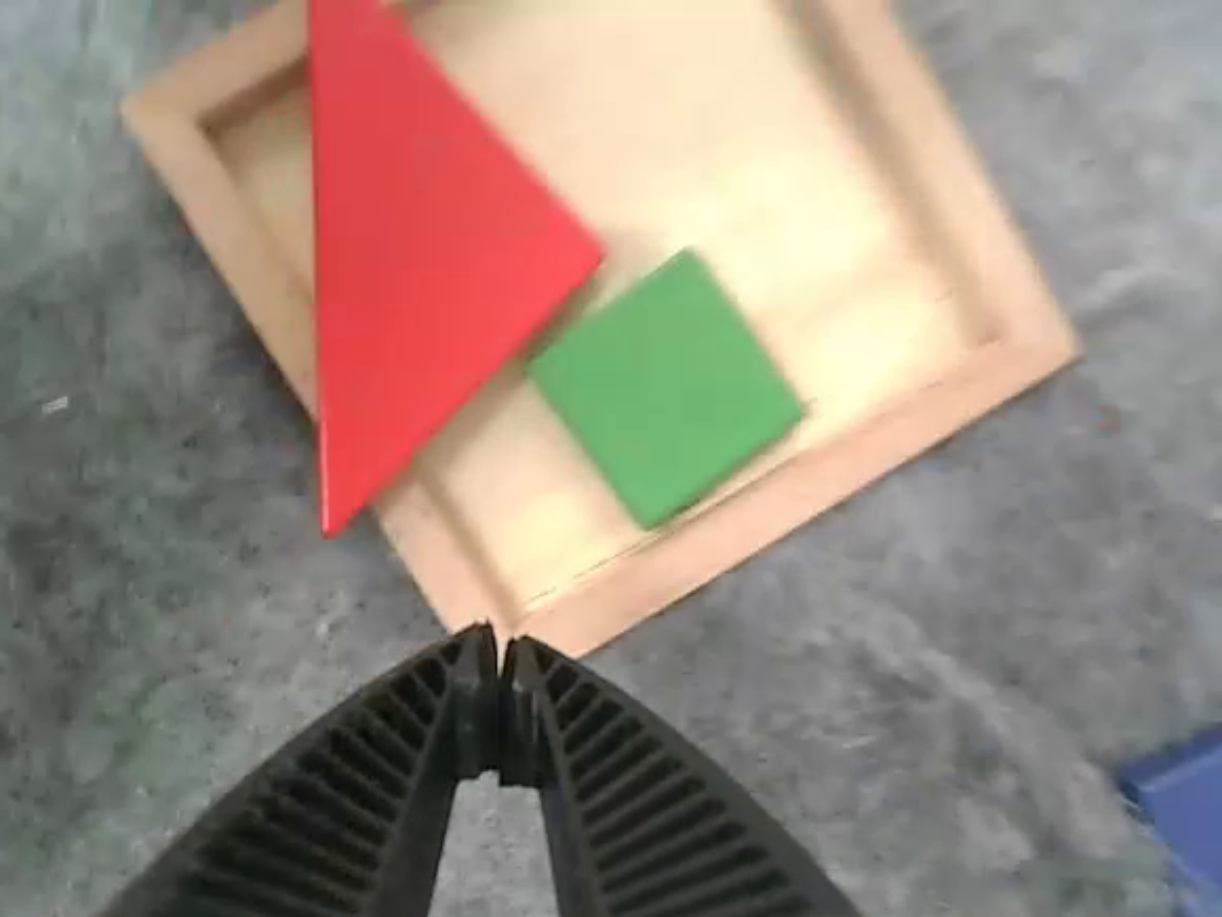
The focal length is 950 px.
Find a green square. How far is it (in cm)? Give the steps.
Pixel: (664, 384)
Edge pixels: (605, 304), (730, 479)
Size in the image = sqrt((730 - 605)**2 + (479 - 304)**2) = 215 px
Real size ~ 3.6 cm
Depth = focal length * real size / size in the image = 950 * 3.6 / 215 = 15.9 cm
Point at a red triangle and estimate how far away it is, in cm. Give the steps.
Pixel: (411, 232)
Edge pixels: (314, 267), (600, 260)
Size in the image = sqrt((600 - 314)**2 + (267 - 260)**2) = 286 px
Real size ~ 4.8 cm
Depth = focal length * real size / size in the image = 950 * 4.8 / 286 = 15.9 cm
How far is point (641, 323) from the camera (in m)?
0.158
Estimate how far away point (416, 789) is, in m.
0.099
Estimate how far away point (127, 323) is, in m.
0.170
